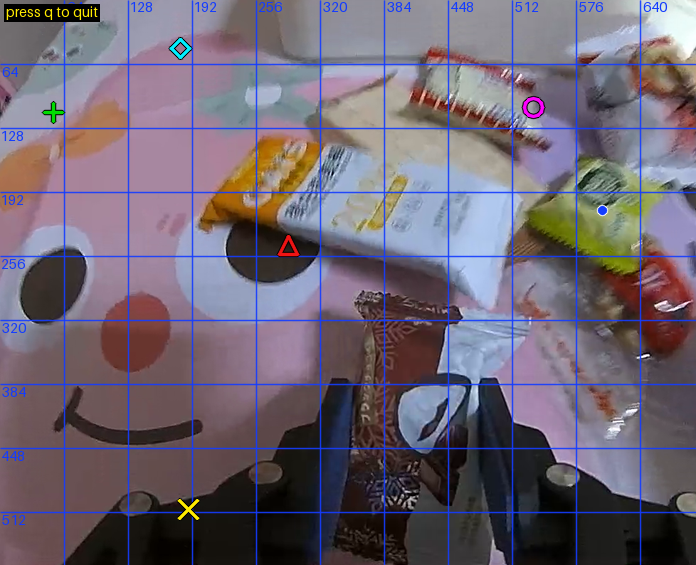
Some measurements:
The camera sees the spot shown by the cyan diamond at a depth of 27 cm.
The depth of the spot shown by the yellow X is 7 cm.
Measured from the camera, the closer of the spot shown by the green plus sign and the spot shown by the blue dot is the spot shown by the blue dot.
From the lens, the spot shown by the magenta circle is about 21 cm away.
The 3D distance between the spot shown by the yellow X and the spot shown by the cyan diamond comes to 30 cm.
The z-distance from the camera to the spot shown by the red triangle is 18 cm.
